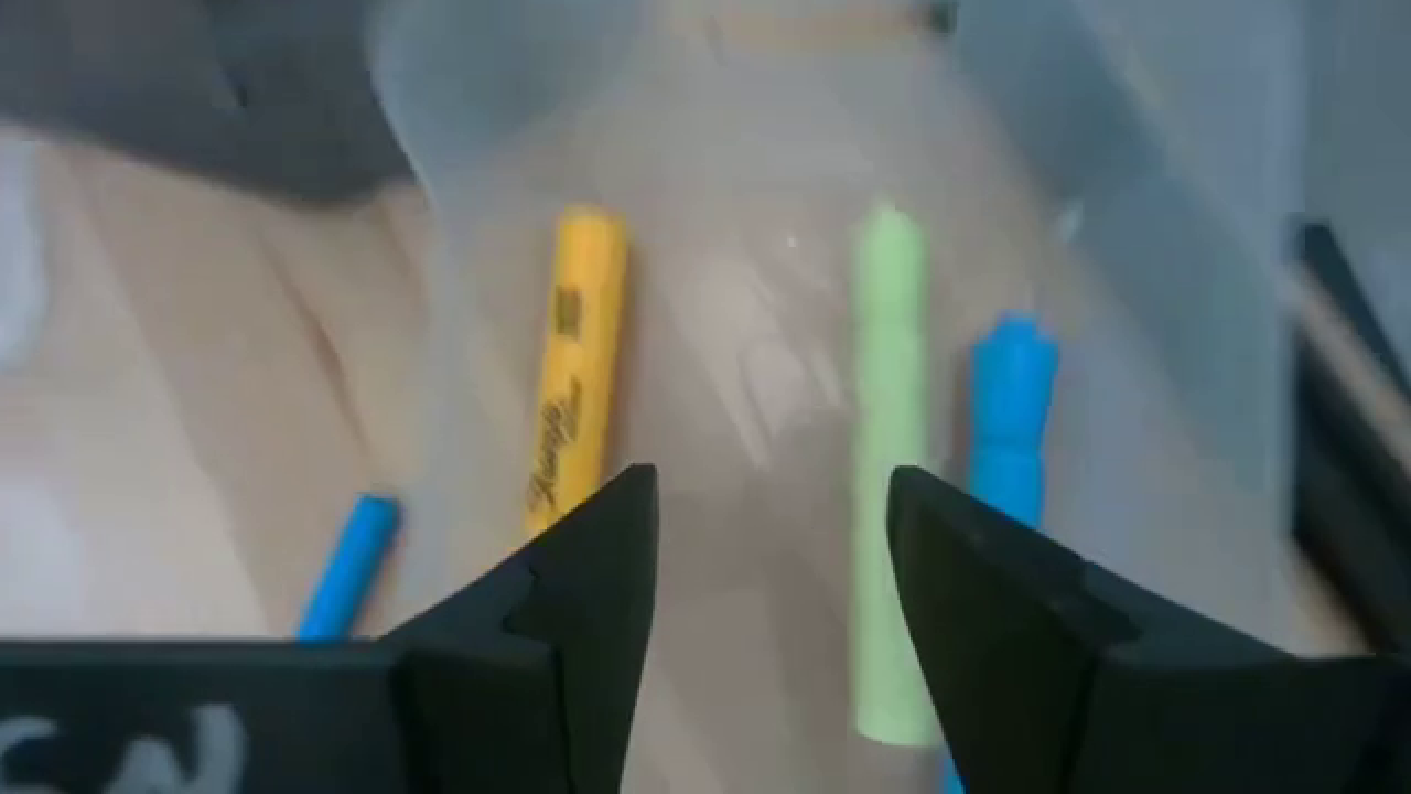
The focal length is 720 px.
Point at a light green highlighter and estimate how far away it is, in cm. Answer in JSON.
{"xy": [894, 713], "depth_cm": 15.7}
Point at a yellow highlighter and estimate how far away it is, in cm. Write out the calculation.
Position in the image: (589, 256)
Edges: (543, 370), (613, 378)
Apparent size = sqrt((613 - 543)**2 + (378 - 370)**2) = 70 px
Physical size ~ 1.7 cm
Depth = focal length * physical size / apparent size = 720 * 1.7 / 70 = 17.5 cm
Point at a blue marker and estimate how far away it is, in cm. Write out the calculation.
Position in the image: (1017, 353)
Edges: (973, 415), (1043, 423)
Apparent size = sqrt((1043 - 973)**2 + (423 - 415)**2) = 70 px
Physical size ~ 1.5 cm
Depth = focal length * physical size / apparent size = 720 * 1.5 / 70 = 15.4 cm
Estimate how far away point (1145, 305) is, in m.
0.171
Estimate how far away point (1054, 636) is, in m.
0.064
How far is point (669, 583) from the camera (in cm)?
18.6
